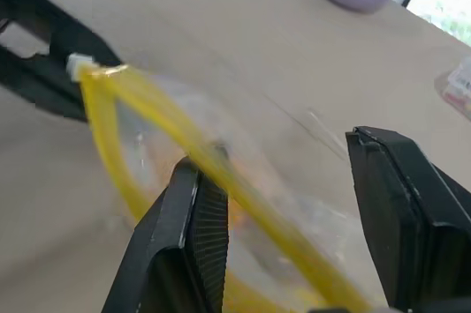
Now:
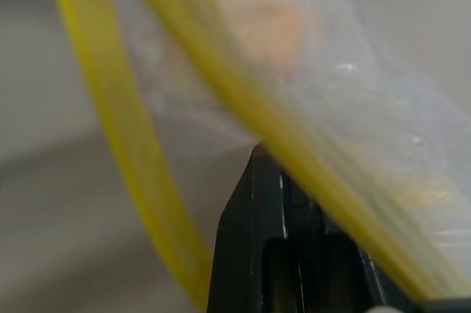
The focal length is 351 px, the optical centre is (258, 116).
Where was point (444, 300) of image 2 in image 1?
on the gripper
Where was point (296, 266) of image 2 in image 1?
on the gripper
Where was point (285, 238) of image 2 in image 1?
on the gripper
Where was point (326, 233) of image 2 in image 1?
on the gripper
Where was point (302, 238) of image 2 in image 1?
on the gripper
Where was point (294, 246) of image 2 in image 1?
on the gripper
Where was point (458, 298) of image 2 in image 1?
on the gripper
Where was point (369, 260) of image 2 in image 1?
on the gripper
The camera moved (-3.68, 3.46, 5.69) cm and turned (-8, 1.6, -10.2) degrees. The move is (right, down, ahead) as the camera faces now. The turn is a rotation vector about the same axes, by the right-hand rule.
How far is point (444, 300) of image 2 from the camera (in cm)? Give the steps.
In image 1: it moves with the camera, so can't triangulate
Depth ~ 5.6 cm
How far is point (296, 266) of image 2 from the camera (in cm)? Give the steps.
In image 1: it moves with the camera, so can't triangulate
Depth ~ 6.6 cm
